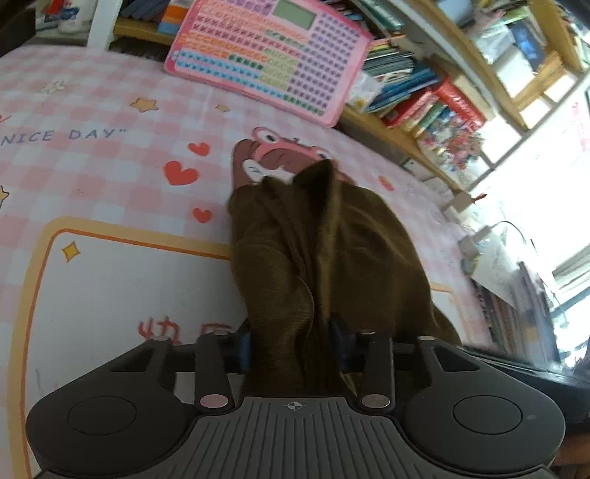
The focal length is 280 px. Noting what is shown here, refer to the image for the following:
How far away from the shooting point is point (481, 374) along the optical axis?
62 millimetres

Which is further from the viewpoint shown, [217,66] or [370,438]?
[217,66]

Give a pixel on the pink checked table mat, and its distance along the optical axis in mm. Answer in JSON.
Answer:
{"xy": [92, 177], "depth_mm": 174}

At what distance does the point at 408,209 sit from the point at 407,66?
12.66 inches

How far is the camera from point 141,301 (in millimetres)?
154

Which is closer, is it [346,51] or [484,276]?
[346,51]

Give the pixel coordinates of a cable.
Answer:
(512,224)

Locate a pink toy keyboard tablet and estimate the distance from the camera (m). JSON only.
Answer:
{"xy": [269, 59], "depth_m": 0.353}

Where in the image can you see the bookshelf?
[434,100]

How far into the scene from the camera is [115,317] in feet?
0.454

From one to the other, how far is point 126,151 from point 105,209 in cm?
7.2

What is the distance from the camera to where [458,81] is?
460mm

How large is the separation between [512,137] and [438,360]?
0.799 m

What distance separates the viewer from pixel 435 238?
459mm

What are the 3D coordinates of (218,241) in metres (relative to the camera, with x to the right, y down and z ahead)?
(-0.062, -0.010, 0.211)

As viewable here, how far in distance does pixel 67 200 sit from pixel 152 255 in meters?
0.088

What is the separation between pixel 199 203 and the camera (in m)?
0.221

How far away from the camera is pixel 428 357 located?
3.04 inches

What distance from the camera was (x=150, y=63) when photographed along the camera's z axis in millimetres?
304

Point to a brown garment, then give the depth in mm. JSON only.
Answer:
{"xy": [324, 251], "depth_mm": 148}

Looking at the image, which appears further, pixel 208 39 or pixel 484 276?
pixel 484 276

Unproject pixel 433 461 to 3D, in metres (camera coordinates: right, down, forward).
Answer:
(0.027, 0.041, 0.037)
